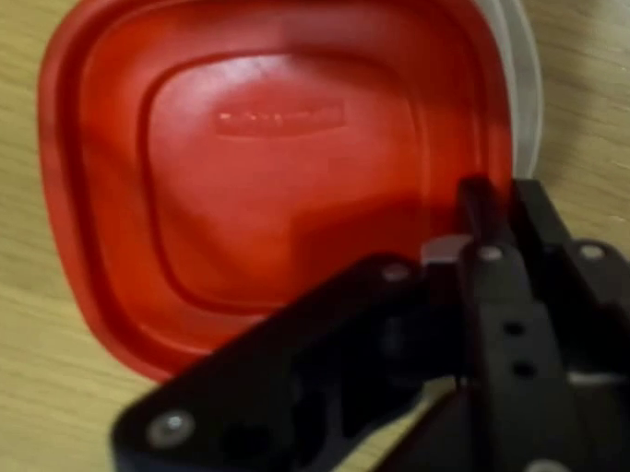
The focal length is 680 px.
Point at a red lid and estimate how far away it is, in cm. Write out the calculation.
Location: (274, 86)
Endpoints: (50, 219), (479, 15)
Size in the image = √((479 − 50)² + (219 − 15)²) = 475 px
Actual size ≈ 12.5 cm
Depth = focal length × actual size / size in the image = 680 × 12.5 / 475 = 17.9 cm
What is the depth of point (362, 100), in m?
0.174
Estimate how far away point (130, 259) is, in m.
0.192
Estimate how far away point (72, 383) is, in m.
0.314
